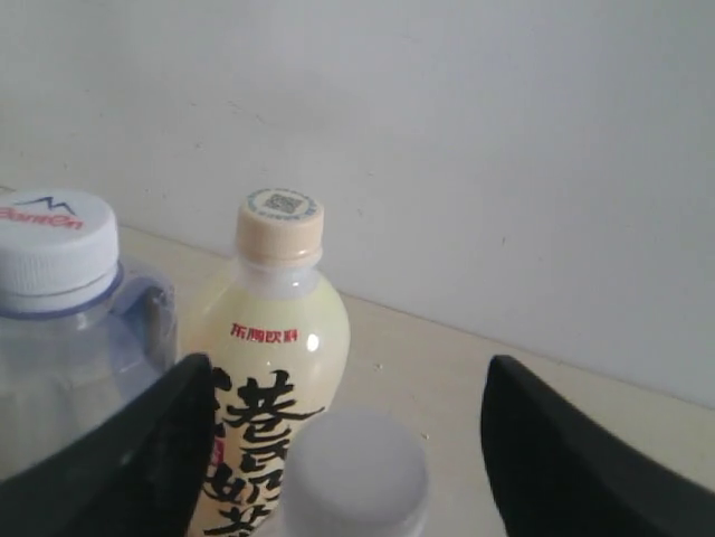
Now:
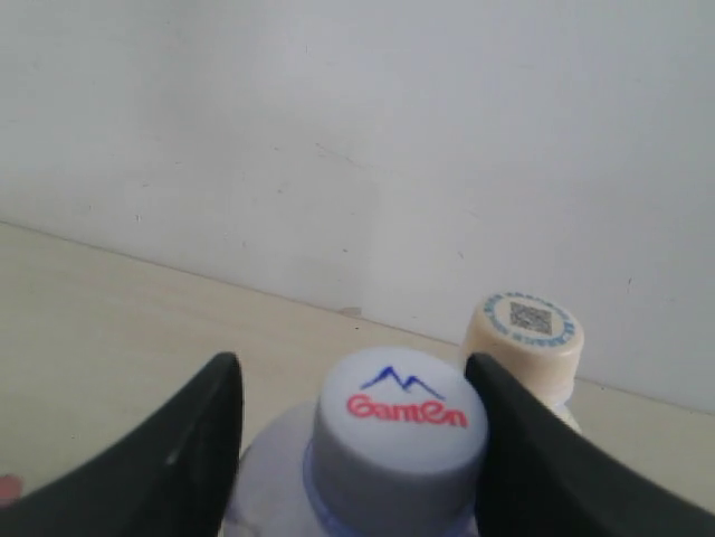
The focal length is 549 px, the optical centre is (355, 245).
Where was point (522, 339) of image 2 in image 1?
[265, 214]
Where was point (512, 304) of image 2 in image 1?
[274, 195]
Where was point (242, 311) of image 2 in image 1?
[158, 259]
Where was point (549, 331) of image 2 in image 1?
[290, 211]
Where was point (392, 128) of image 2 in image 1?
[294, 89]
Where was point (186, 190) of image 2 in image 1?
[108, 142]
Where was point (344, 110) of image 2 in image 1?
[251, 70]
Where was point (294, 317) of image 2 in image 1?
[207, 266]
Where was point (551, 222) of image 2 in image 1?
[435, 182]
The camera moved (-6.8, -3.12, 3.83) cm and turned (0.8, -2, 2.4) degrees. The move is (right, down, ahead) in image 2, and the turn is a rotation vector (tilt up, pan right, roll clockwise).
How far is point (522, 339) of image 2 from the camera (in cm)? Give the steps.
Same point in image 1: (265, 214)
Lens distortion: small
Without the rotation = (265, 214) rotated by (-0.8, 2, -2.4) degrees = (284, 225)
Shift in x = 284 - 522 = -238 px
Pixels from centre = 284 - 355 = -71 px
Depth = (focal length · move right - pixels from centre · move ahead) / shift = (549 · (-6.8) - (-71) · 3.83) / (-238) = (-3733.2 - (-271.93)) / (-238) = -3461.27 / (-238) = 14.5 cm
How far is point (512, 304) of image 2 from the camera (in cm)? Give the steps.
Same point in image 1: (274, 195)
Lens distortion: small
Without the rotation = (274, 195) rotated by (-0.8, 2, -2.4) degrees = (292, 206)
Shift in x = 292 - 512 = -220 px
Pixels from centre = 292 - 355 = -63 px
Depth = (focal length · move right - pixels from centre · move ahead) / shift = (549 · (-6.8) - (-63) · 3.83) / (-220) = (-3733.2 - (-241.29)) / (-220) = -3491.91 / (-220) = 15.9 cm
